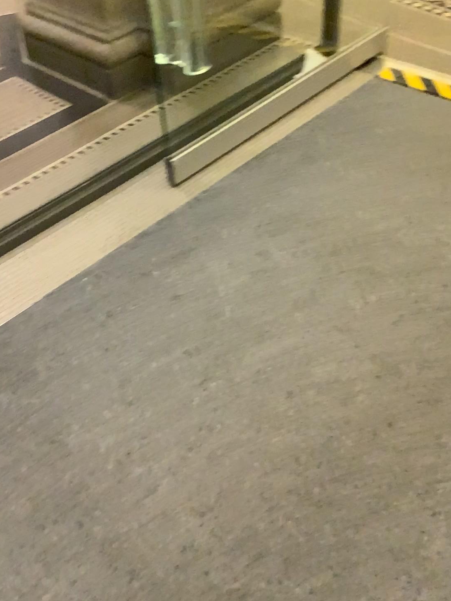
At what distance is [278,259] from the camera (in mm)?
2018

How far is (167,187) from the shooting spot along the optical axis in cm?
232

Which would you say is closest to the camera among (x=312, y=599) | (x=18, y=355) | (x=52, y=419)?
(x=312, y=599)

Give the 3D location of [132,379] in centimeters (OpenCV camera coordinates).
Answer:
(-24, 21, 172)

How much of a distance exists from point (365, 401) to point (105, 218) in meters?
1.09

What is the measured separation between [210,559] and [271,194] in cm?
128

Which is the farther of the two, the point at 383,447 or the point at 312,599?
the point at 383,447

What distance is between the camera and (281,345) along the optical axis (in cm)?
177

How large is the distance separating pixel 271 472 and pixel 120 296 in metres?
0.73

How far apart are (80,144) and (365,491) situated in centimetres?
179

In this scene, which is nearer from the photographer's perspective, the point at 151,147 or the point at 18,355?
the point at 18,355

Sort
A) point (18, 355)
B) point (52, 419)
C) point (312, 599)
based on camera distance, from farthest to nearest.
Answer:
point (18, 355), point (52, 419), point (312, 599)

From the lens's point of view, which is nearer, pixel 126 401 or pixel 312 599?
pixel 312 599

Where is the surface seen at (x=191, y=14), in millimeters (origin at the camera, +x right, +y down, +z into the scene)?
(-150, -1272, 2853)

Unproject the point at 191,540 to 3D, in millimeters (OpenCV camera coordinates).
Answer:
(-72, 505, 1403)

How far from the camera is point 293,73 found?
2.84 meters

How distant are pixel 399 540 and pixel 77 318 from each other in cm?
103

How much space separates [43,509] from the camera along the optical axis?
147 centimetres

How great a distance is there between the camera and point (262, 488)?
148 cm

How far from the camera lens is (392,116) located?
8.45 feet

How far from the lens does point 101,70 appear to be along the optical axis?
9.01 ft

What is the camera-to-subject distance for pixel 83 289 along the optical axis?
1.97 metres

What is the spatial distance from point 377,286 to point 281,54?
1.58m
